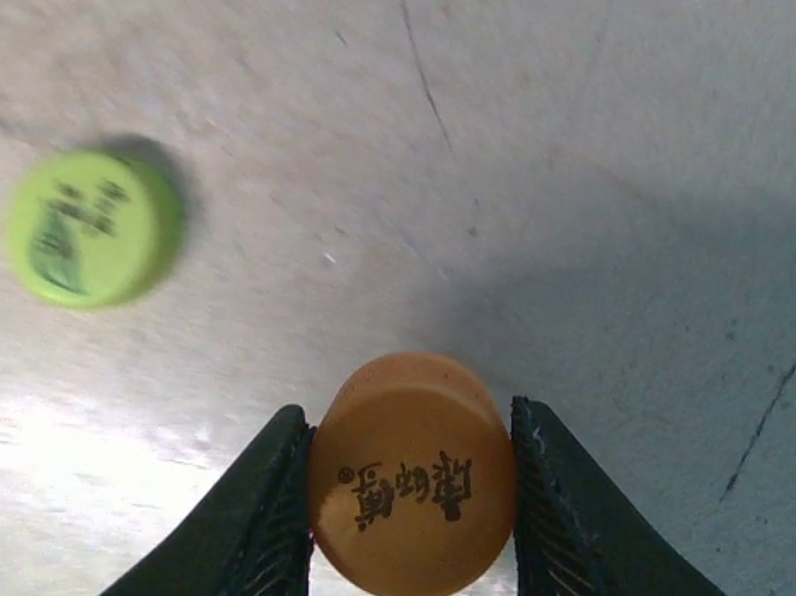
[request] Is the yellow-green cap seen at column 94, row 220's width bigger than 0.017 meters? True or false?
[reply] true
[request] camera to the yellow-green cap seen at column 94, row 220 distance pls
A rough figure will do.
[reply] around 12 centimeters
